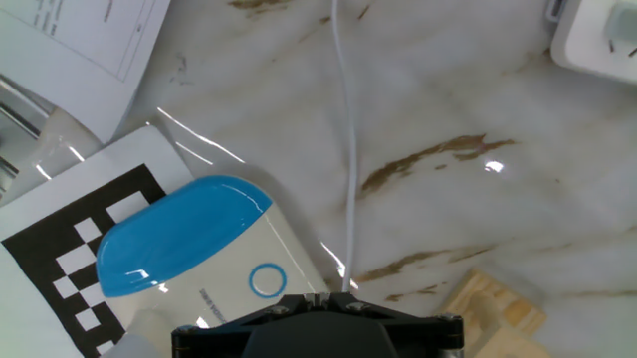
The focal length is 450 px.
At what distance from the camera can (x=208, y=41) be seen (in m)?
0.318

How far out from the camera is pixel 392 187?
1.089 ft

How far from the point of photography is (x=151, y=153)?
13.50 inches

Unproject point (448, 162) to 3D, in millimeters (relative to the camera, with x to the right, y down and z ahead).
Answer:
(90, -16, 323)

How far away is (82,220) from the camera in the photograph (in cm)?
36.5

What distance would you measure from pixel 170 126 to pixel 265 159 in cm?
7.5

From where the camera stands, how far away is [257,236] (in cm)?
32.8

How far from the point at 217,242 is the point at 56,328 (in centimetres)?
19.3

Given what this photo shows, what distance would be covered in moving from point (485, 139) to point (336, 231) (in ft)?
0.415

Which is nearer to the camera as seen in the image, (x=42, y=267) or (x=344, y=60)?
(x=344, y=60)

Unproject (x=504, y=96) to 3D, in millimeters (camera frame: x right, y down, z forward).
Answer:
(124, -60, 307)

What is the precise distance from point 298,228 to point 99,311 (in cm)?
19.4

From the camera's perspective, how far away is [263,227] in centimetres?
32.8

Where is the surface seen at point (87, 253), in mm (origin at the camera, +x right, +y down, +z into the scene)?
(-195, 56, 374)

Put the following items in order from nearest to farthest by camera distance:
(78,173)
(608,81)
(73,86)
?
1. (608,81)
2. (73,86)
3. (78,173)

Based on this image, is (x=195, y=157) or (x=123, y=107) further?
(x=195, y=157)

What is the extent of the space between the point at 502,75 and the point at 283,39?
15.1cm

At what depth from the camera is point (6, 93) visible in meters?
0.349

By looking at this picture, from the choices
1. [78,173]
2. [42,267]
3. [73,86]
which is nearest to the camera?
[73,86]

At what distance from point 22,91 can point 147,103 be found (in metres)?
0.103

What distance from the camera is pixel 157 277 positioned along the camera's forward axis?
33.8cm

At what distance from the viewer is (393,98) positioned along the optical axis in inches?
12.41

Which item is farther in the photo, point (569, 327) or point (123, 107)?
point (569, 327)
